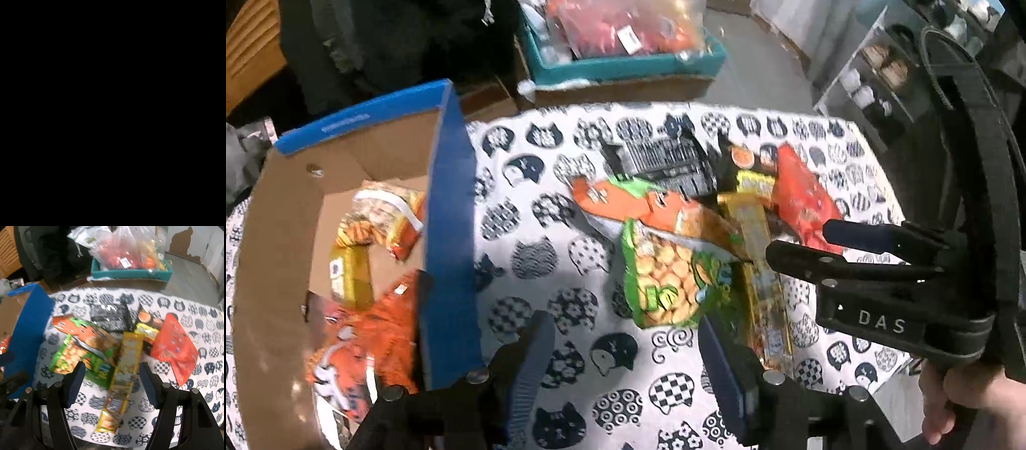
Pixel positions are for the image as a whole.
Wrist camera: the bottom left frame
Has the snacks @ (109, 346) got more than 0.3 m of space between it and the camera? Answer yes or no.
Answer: no
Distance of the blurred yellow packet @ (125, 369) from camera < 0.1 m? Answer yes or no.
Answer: no
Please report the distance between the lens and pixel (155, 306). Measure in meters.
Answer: around 0.261 m
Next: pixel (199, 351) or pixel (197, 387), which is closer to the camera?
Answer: pixel (197, 387)
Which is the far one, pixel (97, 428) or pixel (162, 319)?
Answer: pixel (162, 319)
